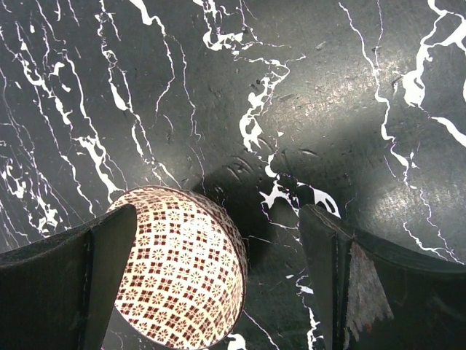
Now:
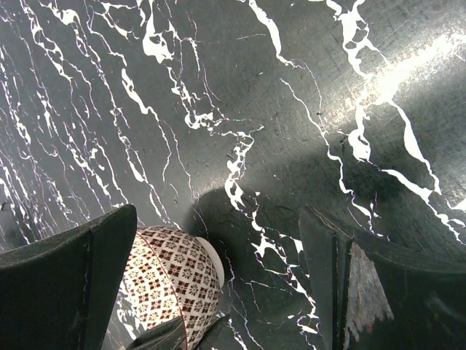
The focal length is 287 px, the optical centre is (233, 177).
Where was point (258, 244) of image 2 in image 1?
[268, 193]
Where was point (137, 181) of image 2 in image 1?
[118, 109]
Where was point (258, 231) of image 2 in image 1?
[272, 178]
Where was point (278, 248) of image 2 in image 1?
[292, 198]
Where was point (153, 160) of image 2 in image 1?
[146, 84]
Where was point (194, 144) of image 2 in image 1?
[210, 69]
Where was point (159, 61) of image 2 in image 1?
out of view
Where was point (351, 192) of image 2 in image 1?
[392, 139]
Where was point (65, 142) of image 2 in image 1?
[14, 50]
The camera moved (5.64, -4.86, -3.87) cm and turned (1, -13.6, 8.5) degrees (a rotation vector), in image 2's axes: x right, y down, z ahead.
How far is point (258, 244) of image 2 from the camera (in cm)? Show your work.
In image 1: (268, 193)
Lens distortion: small
With the camera's turn undone = (268, 193) rotated by (-1, 13.6, -8.5) degrees = (343, 188)
Parallax in x = 343 - 258 = 85 px
Pixels from centre = 343 - 233 = 110 px
Depth = (focal length × move right - pixels from centre × move ahead) / parallax = (287 × 5.64 - 110 × (-3.87)) / 85 = (1618.68 - (-425.7)) / 85 = 2044.38 / 85 = 24.1 cm
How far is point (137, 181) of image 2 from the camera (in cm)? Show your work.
In image 1: (118, 109)
Lens distortion: small
With the camera's turn undone = (118, 109) rotated by (-1, 13.6, -8.5) degrees = (184, 130)
Parallax in y = 130 - 181 = -51 px
Pixels from centre = 130 - 177 = -47 px
Depth = (focal length × move down - pixels from centre × move ahead) / parallax = (287 × (-4.86) - (-47) × (-3.87)) / (-51) = (-1394.82 - 181.89) / (-51) = -1576.71 / (-51) = 30.9 cm
